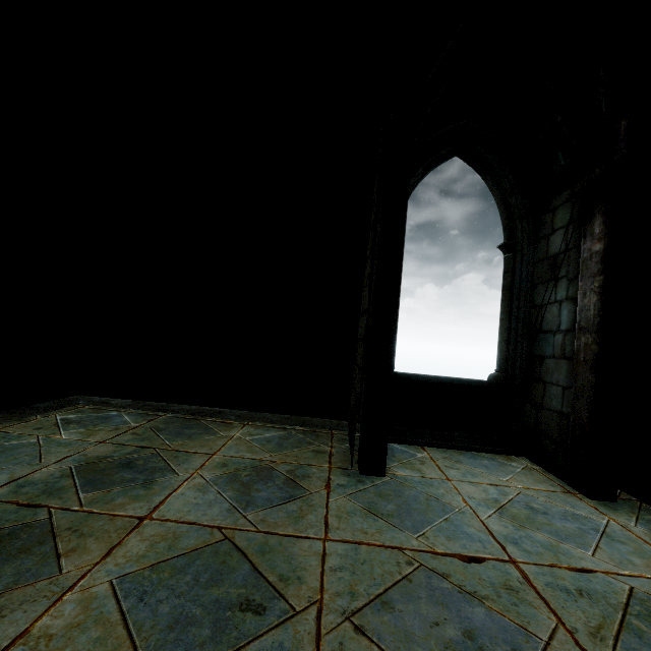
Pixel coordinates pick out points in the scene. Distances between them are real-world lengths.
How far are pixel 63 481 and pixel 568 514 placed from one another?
4.16m

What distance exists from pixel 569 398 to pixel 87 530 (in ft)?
14.5

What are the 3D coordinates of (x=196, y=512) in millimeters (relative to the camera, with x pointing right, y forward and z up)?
(-913, 2309, -1324)

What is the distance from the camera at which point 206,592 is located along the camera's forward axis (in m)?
1.62

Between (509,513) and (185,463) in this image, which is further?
(185,463)

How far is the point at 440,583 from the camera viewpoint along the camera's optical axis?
1.83 metres

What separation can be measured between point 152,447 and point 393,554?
2.66 metres

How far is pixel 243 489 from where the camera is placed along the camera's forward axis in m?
2.70

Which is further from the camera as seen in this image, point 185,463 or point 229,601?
point 185,463

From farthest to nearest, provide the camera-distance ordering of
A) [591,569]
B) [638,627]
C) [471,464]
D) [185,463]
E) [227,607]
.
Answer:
1. [471,464]
2. [185,463]
3. [591,569]
4. [638,627]
5. [227,607]

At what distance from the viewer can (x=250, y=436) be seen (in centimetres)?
406

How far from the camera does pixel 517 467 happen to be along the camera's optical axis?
12.6 feet

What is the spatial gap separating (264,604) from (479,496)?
7.22 ft

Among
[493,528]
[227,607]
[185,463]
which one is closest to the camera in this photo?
[227,607]

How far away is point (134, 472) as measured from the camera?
111 inches

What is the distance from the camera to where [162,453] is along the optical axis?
3.30 m

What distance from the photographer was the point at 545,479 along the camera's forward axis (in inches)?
139

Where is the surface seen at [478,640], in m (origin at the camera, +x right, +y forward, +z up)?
(0.70, 1.49, -1.44)

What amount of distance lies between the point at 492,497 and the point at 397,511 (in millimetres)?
1041

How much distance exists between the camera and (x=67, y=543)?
187 cm

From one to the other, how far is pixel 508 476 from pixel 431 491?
115 cm

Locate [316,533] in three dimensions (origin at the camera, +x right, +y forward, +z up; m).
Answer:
(-0.06, 2.19, -1.40)

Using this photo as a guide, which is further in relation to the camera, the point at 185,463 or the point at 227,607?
the point at 185,463
